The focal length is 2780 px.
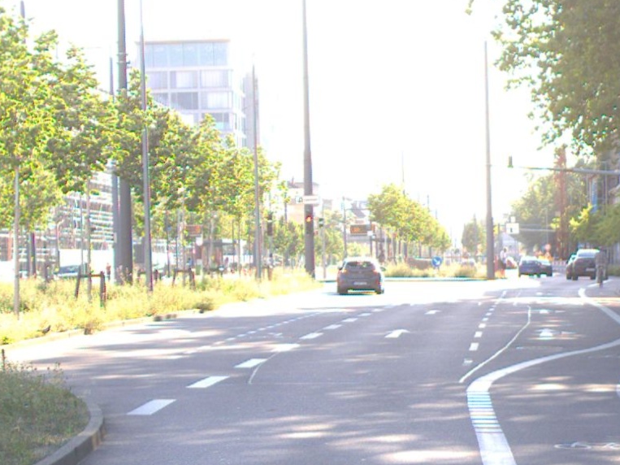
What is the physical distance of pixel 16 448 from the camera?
21.6 m

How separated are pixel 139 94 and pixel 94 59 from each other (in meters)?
20.9

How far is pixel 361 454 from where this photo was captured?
2207cm

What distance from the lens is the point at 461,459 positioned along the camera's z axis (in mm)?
21692

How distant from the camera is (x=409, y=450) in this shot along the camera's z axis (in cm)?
2279

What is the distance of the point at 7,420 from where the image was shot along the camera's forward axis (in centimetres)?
2396

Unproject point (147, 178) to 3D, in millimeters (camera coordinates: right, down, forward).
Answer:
(-4269, -1405, 73469)

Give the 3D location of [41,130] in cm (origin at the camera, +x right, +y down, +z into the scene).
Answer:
(-499, -187, 5185)

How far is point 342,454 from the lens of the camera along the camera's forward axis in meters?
22.1

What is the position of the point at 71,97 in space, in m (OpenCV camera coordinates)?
(-4.42, -2.48, 51.88)

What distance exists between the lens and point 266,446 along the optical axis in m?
23.0

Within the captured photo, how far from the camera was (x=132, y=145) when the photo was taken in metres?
62.5

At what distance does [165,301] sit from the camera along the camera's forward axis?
206 feet
